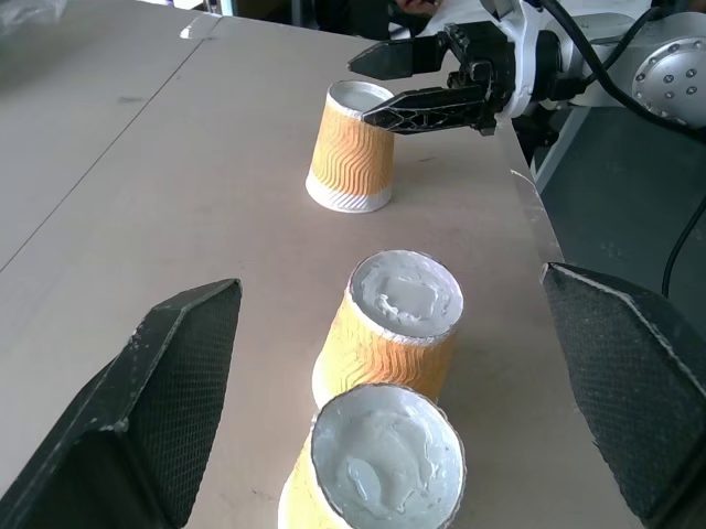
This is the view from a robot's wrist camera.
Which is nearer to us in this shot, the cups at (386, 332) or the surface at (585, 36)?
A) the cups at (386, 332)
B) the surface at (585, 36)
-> A
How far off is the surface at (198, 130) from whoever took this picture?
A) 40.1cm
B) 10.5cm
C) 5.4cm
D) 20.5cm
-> A
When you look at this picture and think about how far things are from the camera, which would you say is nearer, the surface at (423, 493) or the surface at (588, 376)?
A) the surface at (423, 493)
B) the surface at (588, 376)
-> B
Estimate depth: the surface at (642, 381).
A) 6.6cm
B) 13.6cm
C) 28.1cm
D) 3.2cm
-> A
